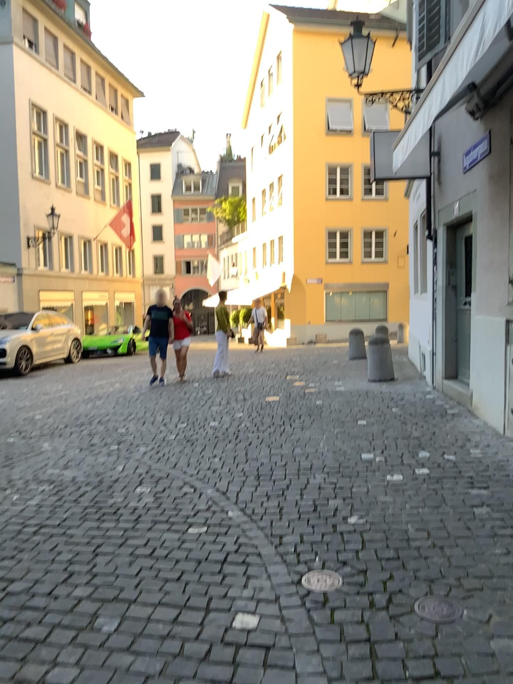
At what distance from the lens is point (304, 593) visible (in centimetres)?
245

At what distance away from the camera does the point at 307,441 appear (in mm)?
4945

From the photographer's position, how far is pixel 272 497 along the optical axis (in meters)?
3.63

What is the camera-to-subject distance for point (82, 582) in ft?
8.30

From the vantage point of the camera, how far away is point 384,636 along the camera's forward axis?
6.95 feet

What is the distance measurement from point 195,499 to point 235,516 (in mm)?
378

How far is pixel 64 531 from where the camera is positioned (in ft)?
10.2

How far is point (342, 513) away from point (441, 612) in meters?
1.09

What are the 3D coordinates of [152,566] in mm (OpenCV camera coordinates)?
(-486, 1094, 2686)

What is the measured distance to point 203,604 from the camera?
93.1 inches

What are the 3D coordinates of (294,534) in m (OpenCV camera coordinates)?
(0.21, 1.07, 3.06)

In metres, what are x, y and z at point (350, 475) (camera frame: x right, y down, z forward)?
(0.66, 0.98, 3.96)

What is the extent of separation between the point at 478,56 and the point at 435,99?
1.08 metres

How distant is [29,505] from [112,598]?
4.53ft

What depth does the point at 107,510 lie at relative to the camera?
11.2 ft

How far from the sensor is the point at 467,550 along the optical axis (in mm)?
2744
